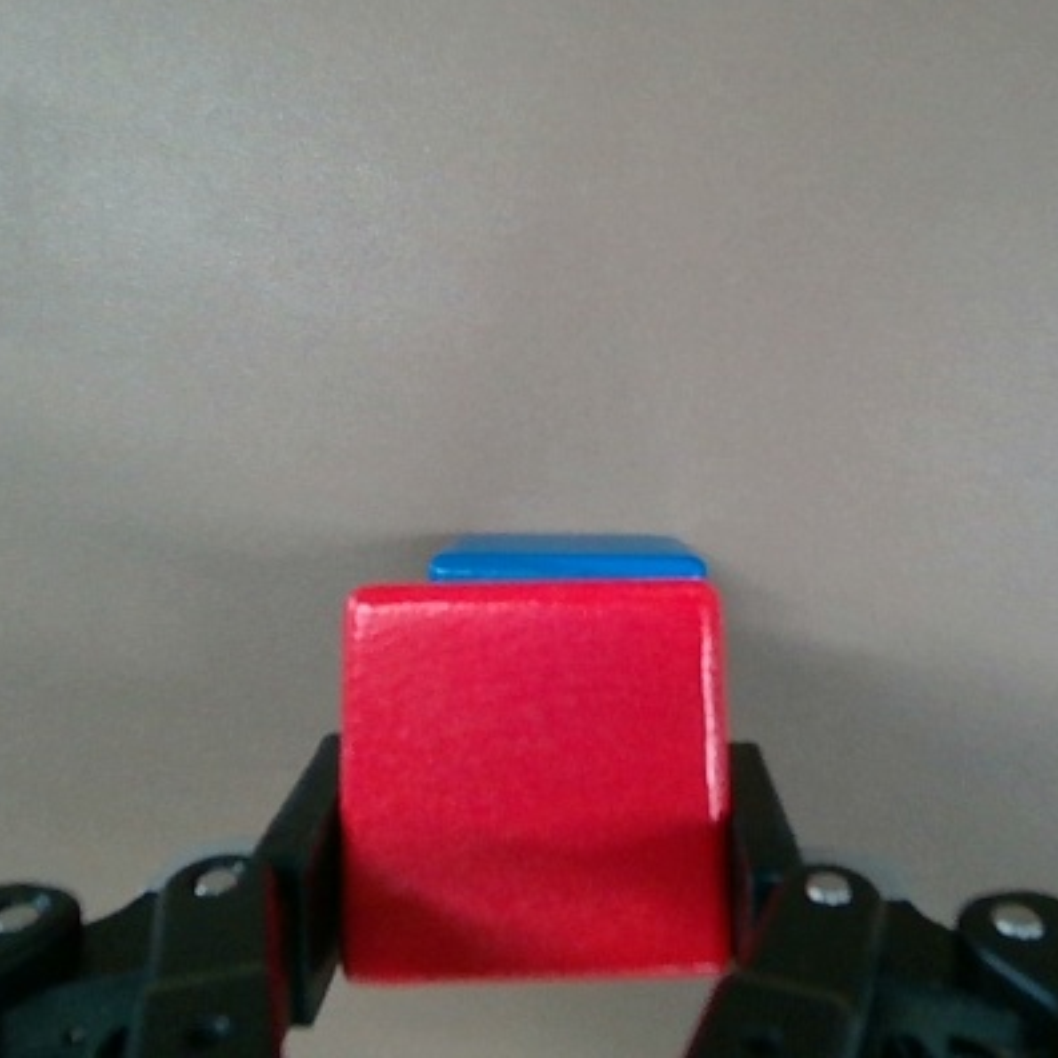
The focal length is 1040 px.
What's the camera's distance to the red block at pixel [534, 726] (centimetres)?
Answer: 14.2 cm.
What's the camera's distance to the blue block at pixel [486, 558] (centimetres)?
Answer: 19.6 cm.
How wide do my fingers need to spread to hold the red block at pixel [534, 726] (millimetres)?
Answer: 52 mm.
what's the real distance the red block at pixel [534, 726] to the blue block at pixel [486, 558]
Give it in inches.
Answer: 2.3 in.
